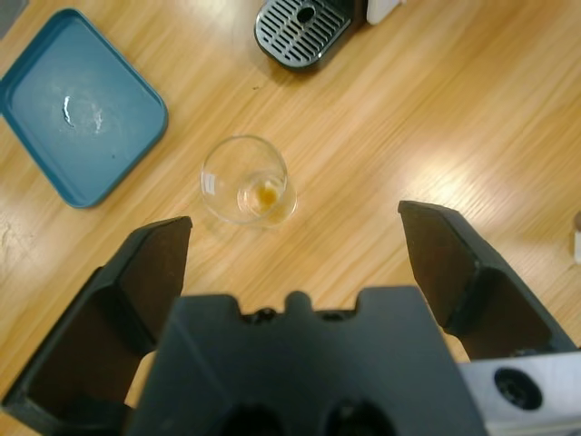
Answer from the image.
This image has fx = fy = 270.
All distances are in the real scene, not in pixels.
point (240,42) to point (230,117) dist:
8.7 centimeters
point (388,120) depth (from camera):
27.9 centimeters
point (230,117) camera depth:
30.5 centimeters
camera-to-point (122,302) distance:
7.4 centimeters
depth at point (388,91):
28.0 centimeters
true distance point (388,91) to point (148,144):
27.0 centimeters
